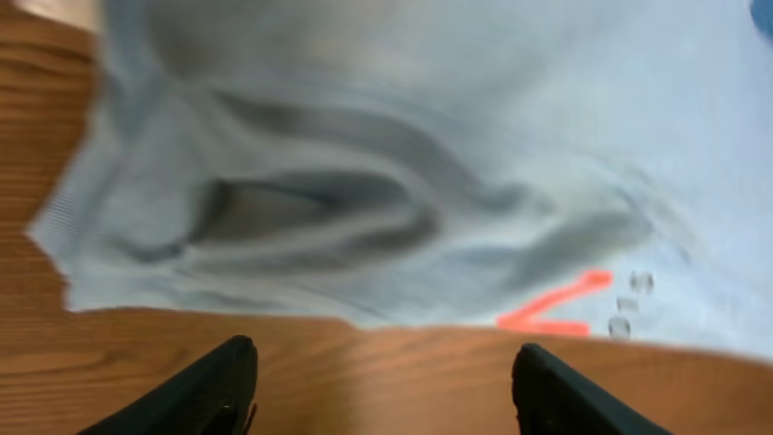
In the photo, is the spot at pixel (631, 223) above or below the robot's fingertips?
In the photo, the spot at pixel (631, 223) is above the robot's fingertips.
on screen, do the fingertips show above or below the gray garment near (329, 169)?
The fingertips appear below the gray garment near (329, 169) in the frame.
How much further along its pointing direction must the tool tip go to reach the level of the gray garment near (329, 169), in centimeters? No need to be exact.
Moving straight along its axis, the tool tip reaches the level of the gray garment near (329, 169) after 8 centimeters.
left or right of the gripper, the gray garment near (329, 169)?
To center on the gray garment near (329, 169), the arm must translate left.
